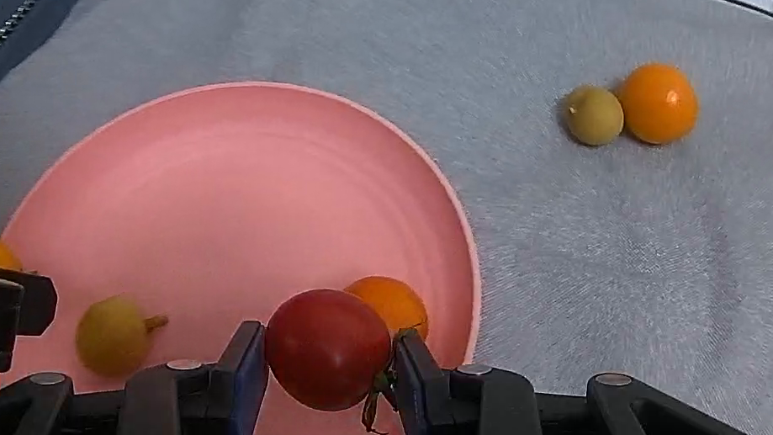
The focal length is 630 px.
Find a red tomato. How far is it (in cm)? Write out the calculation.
Pixel: (325, 344)
Opposite edges: (272, 316), (373, 377)
Span in pixels = sqrt((373 - 272)**2 + (377 - 316)**2) = 118 px
Physical span ~ 2.7 cm
Distance = focal length * physical span / span in pixels = 630 * 2.7 / 118 = 14.4 cm
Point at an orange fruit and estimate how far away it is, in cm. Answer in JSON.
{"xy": [657, 98], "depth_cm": 25.9}
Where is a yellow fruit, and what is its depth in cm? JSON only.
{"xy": [591, 113], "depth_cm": 27.1}
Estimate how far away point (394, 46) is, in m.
0.325
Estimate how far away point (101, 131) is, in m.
0.276
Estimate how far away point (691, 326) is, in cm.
22.0
